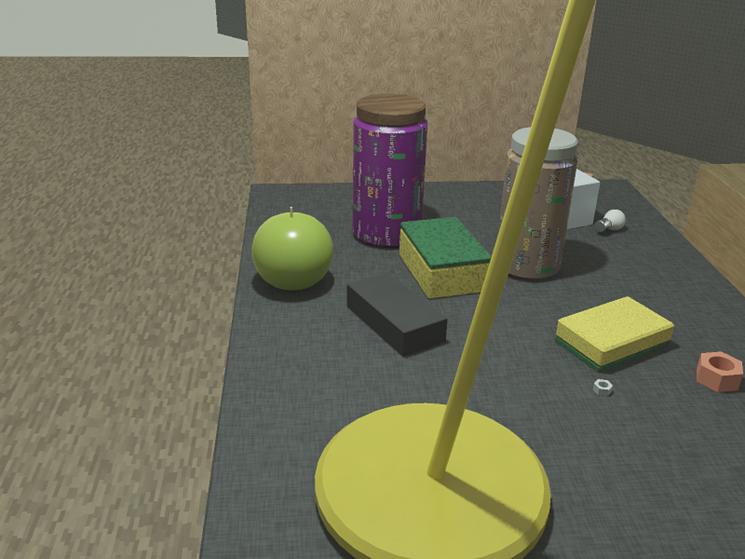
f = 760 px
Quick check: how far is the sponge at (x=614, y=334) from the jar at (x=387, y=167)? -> About 286 mm, straight-line.
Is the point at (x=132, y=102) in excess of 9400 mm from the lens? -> nope
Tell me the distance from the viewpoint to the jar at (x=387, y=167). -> Estimated at 786 mm.
